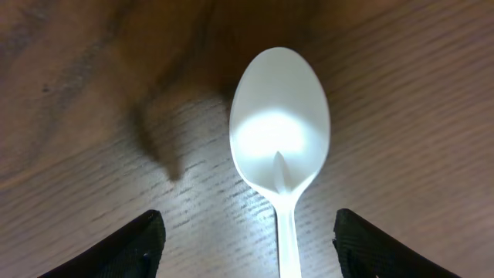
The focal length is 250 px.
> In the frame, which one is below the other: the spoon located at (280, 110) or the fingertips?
the fingertips
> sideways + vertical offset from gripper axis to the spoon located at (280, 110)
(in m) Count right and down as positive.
(0.013, -0.043)
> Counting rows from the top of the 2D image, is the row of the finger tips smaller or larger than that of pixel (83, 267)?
smaller
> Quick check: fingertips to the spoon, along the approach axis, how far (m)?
0.014
